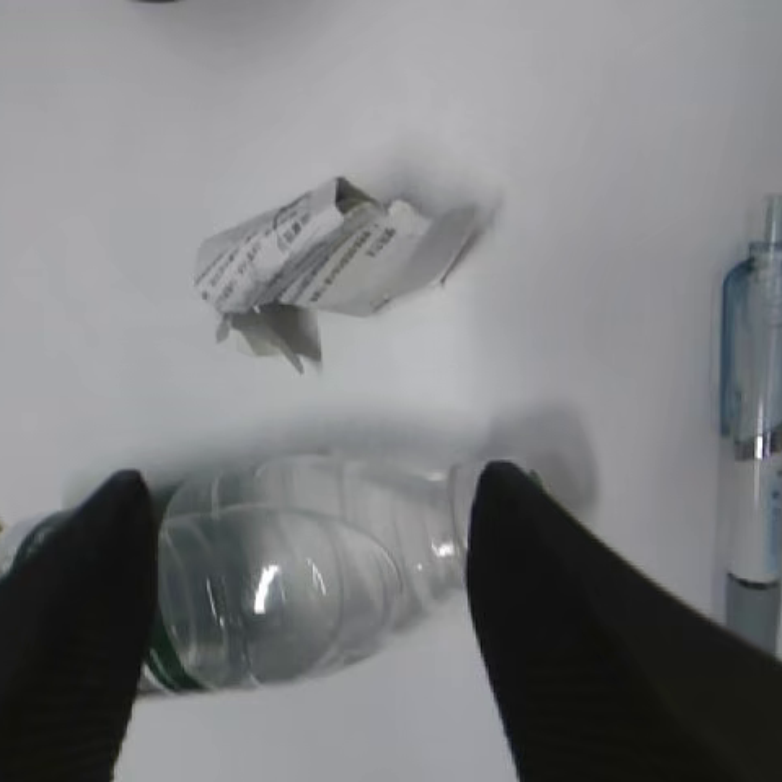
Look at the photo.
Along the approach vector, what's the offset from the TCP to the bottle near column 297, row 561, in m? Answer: 0.061 metres
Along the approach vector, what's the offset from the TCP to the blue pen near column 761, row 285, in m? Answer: 0.075 metres
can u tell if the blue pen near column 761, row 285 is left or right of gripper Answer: Right
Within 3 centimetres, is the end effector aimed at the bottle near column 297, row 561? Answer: Nope
